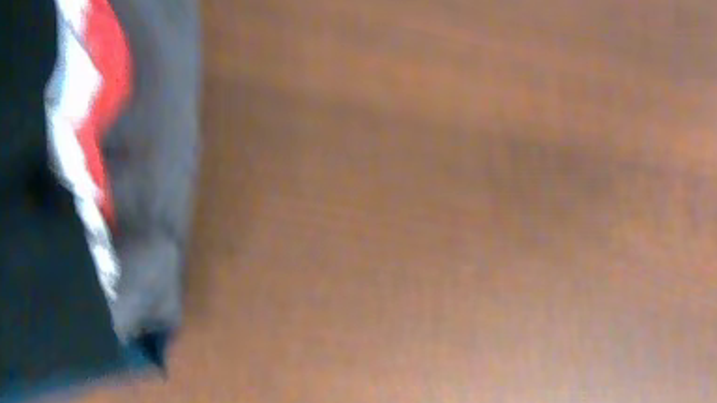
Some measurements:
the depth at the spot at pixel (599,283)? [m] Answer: The depth is 0.419m.
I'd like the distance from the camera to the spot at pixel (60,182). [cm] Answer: 24.8cm or so.
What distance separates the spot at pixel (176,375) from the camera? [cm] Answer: It's roughly 36.3cm from the lens.
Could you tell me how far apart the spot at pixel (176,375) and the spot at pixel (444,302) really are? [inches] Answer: The distance is about 6.9in.
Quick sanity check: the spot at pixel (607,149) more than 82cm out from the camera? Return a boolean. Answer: False
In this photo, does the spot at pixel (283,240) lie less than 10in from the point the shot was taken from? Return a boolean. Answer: False
